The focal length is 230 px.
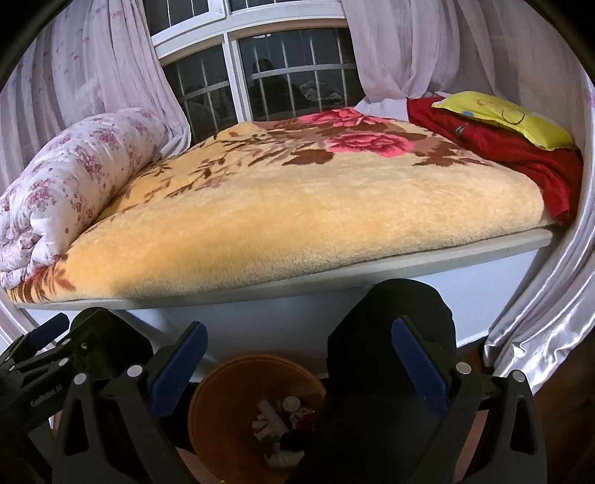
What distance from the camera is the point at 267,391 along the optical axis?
0.443 m

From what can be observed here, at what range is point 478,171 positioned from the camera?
0.225 metres

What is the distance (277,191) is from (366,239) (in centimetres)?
10.7

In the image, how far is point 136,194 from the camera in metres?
0.429

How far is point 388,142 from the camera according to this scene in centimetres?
44.2

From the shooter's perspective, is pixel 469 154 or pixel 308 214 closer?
pixel 308 214

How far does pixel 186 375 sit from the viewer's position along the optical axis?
8.1cm

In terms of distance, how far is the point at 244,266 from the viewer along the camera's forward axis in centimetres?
21.0

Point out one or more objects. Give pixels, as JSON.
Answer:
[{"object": "red blanket", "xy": [513, 149]}]

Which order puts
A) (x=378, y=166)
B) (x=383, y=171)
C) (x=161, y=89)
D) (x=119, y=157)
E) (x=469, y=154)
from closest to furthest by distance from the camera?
1. (x=383, y=171)
2. (x=378, y=166)
3. (x=469, y=154)
4. (x=119, y=157)
5. (x=161, y=89)

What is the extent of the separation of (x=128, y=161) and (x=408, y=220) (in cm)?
68.7

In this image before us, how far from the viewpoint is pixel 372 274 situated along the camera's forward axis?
0.231 metres

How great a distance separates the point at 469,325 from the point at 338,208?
44.1cm

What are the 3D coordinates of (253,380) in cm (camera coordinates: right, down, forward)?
(-9.1, 24.3, 40.2)

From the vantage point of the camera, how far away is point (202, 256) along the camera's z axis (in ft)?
0.690

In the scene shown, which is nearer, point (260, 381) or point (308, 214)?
point (308, 214)

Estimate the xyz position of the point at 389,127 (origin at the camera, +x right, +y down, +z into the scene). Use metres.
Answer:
(0.264, -0.381, 0.552)

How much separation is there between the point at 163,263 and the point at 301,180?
0.182 metres
